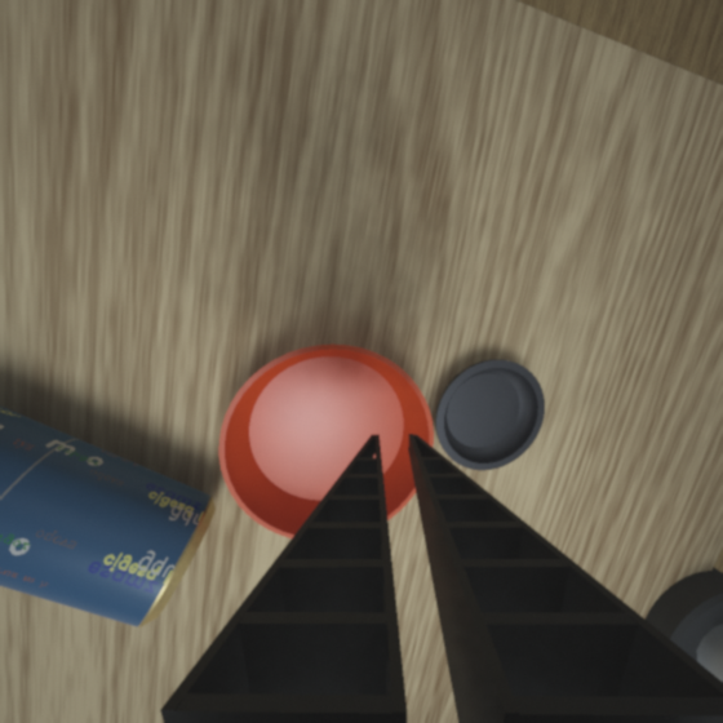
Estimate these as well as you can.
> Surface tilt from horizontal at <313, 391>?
0 deg
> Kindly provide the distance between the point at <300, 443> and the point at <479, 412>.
102 mm
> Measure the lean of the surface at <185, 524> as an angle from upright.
24 deg
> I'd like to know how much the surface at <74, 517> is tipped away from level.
43 deg
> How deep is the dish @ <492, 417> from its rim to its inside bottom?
9 mm
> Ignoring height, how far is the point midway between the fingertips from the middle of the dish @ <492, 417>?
66 mm
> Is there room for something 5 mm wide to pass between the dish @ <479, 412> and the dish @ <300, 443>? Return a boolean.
true
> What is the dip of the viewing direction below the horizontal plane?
75 deg
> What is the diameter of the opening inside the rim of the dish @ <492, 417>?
56 mm
